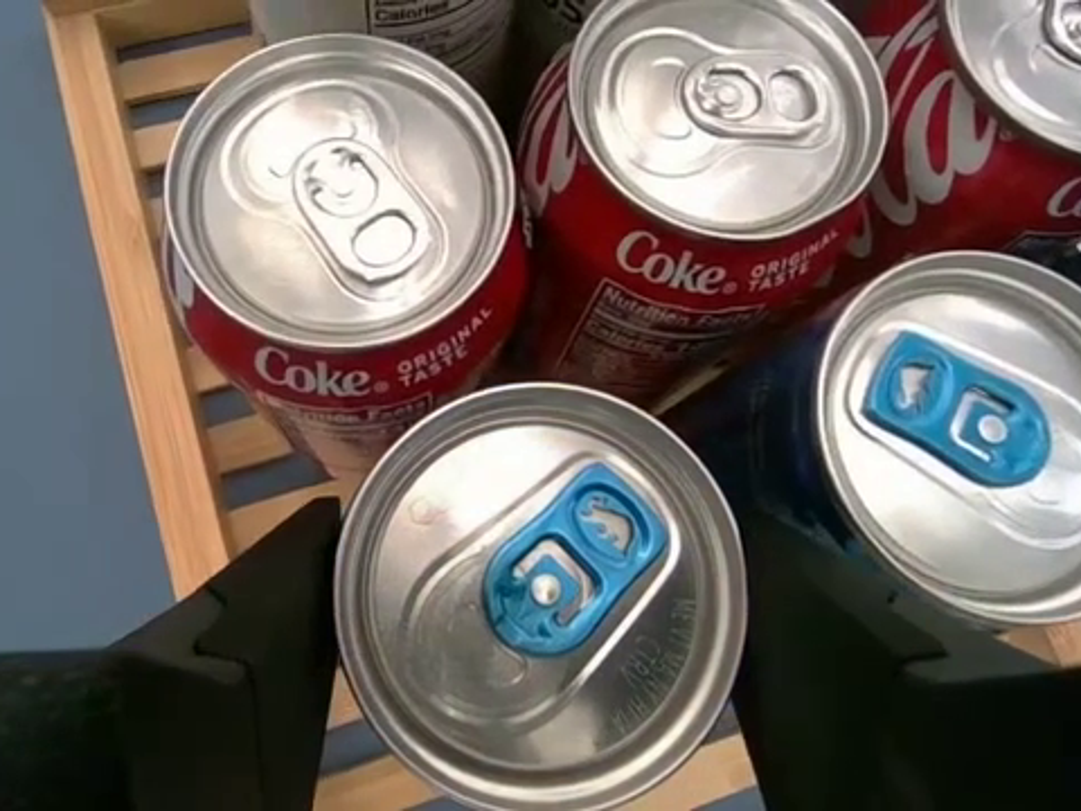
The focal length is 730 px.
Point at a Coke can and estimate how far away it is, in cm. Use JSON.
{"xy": [347, 215], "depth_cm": 11.3}
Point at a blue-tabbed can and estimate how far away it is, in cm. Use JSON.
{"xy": [539, 584], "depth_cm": 8.3}
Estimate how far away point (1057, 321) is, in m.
0.10
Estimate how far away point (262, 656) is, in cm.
6.5
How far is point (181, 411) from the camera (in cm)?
21.2
